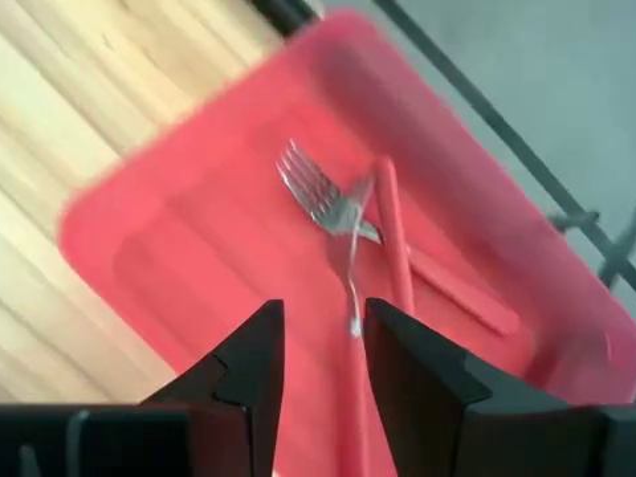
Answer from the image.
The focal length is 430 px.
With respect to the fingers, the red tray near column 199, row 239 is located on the left.
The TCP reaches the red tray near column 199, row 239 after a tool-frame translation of 6.0 cm to the left, 2.7 cm down and 12.7 cm forward.
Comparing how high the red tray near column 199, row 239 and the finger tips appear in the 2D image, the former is higher.
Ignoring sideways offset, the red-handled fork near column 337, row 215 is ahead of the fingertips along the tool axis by 15.2 cm.
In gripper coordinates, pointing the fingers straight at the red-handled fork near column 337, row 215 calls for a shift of 1.8 cm to the right and 2.1 cm down.
